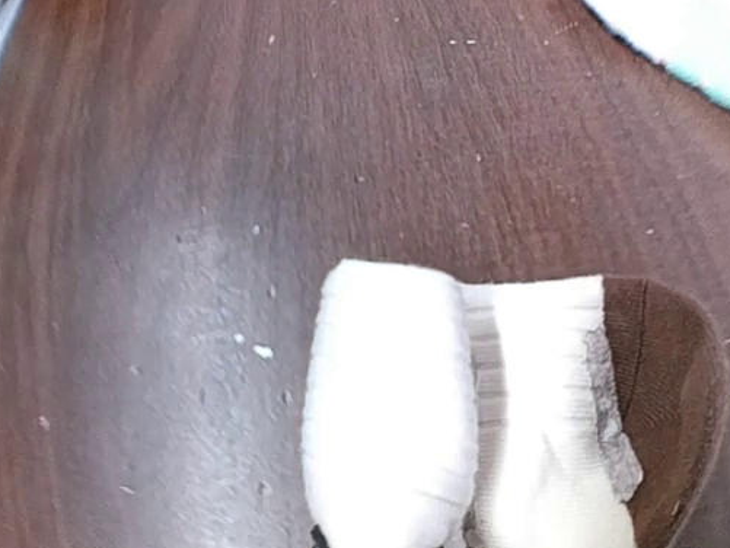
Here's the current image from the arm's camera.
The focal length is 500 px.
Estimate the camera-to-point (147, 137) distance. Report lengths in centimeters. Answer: 14.2
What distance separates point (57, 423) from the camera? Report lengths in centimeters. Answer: 11.6
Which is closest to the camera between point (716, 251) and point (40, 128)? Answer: point (716, 251)
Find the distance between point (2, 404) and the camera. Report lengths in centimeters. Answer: 11.9
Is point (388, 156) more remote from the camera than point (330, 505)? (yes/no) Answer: Yes.
